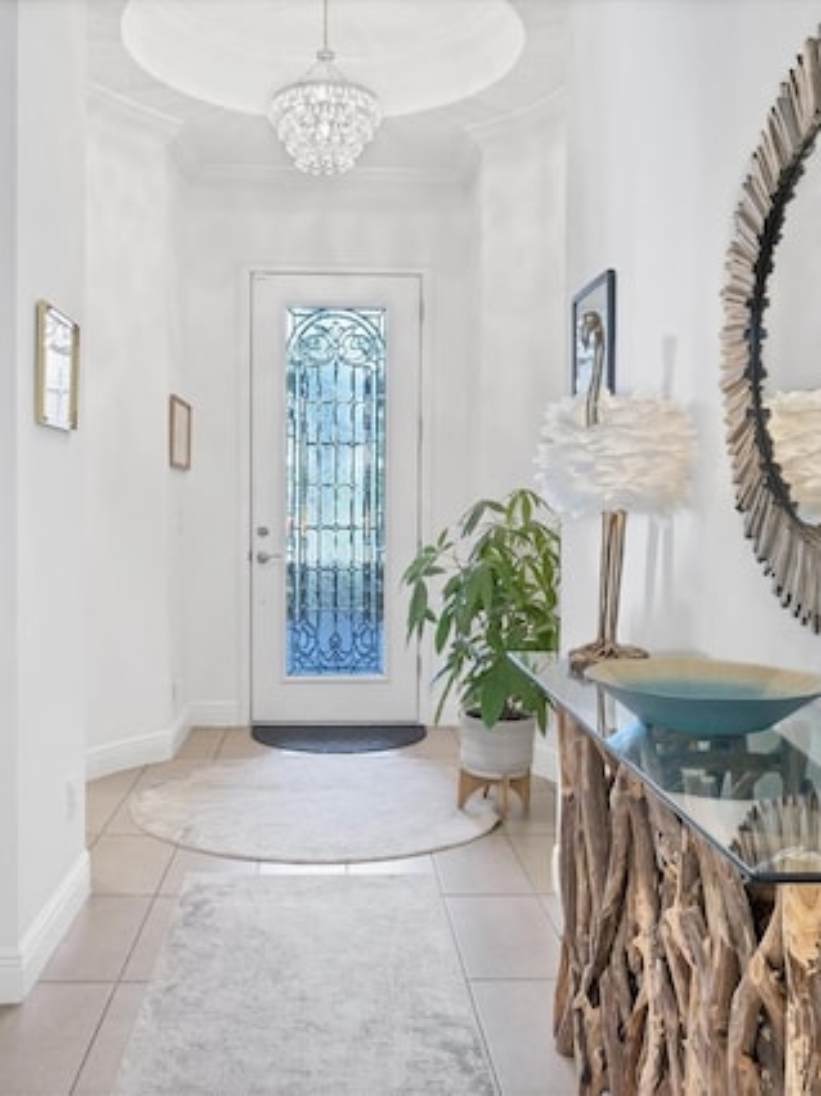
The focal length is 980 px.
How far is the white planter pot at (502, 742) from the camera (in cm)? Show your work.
Edges: (459, 746), (534, 746)
True size ≈ 28.5 cm
Apparent size = 534 − 459 = 75 px
Distance = focal length × true size ÷ apparent size = 980 × 28.5 ÷ 75 = 372.4 cm
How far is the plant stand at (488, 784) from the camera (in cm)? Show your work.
Edges: (456, 790), (531, 795)
True size ≈ 28.7 cm
Apparent size = √((531 − 456)² + (795 − 790)²) = 75 px
Distance = focal length × true size ÷ apparent size = 980 × 28.7 ÷ 75 = 375.0 cm
